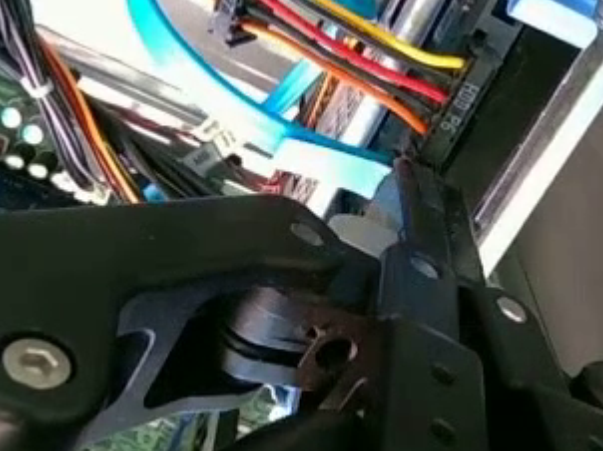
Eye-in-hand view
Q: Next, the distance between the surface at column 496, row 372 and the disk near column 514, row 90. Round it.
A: 8 cm
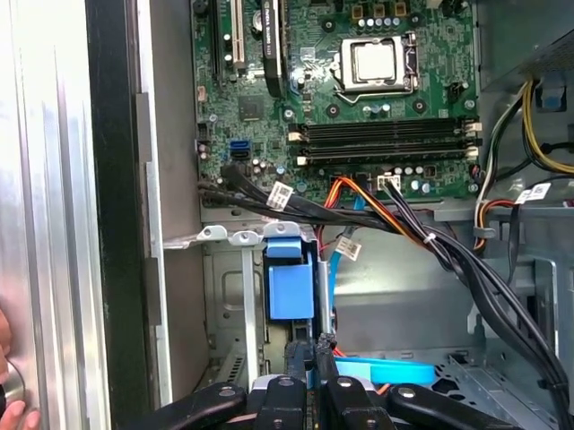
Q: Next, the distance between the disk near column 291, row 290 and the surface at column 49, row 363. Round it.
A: 31 cm
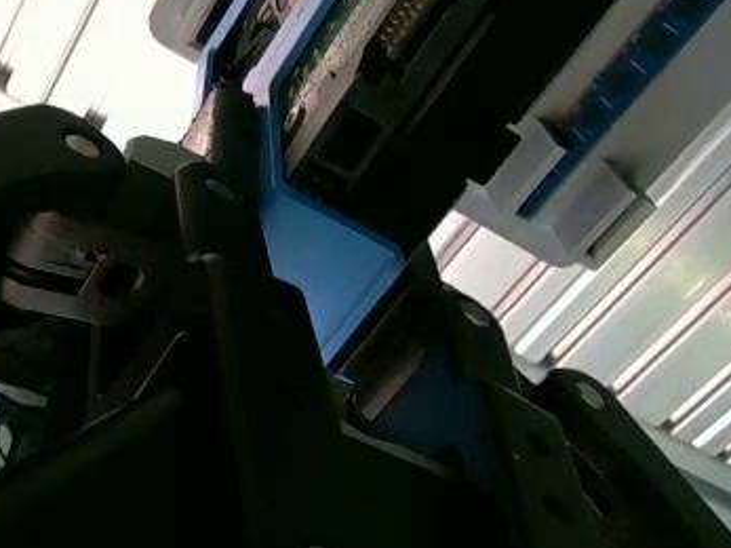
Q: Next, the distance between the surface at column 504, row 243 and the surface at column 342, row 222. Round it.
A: 25 cm
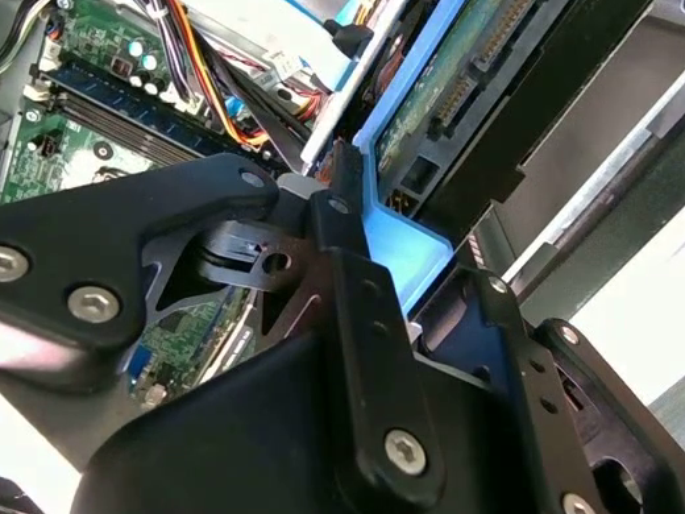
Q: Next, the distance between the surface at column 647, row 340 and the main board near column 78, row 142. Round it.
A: 43 cm
